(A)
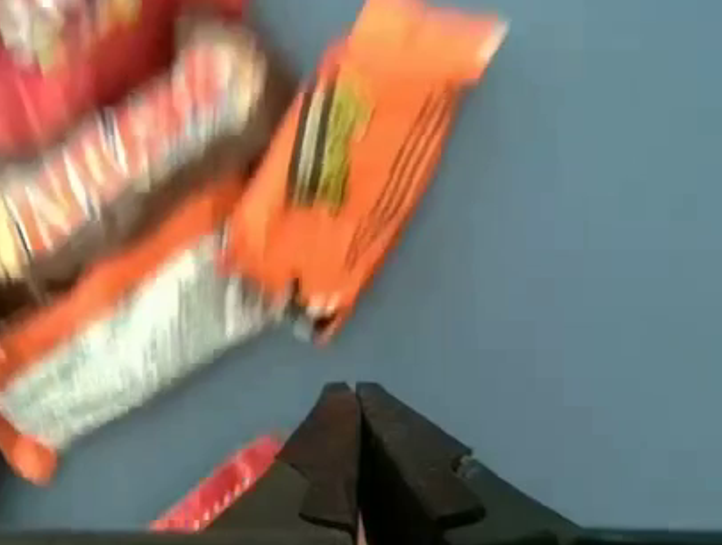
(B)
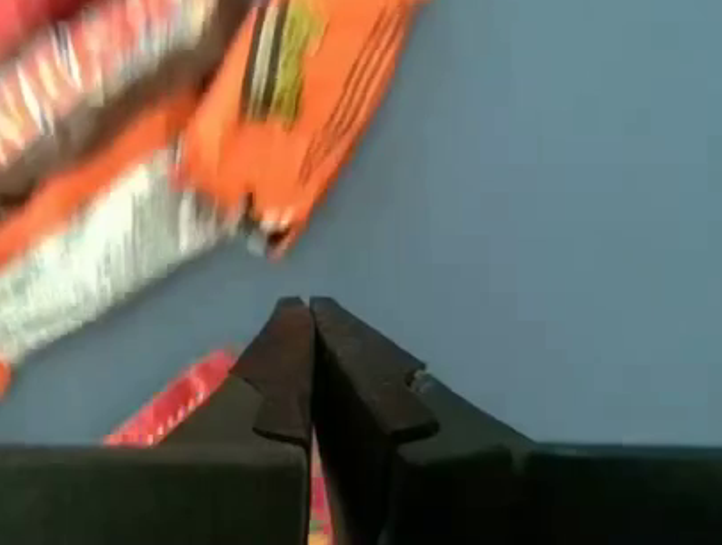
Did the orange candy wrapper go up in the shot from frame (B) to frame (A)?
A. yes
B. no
B

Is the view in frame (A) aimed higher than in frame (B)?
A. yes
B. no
A

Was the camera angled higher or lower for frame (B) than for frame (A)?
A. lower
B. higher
A

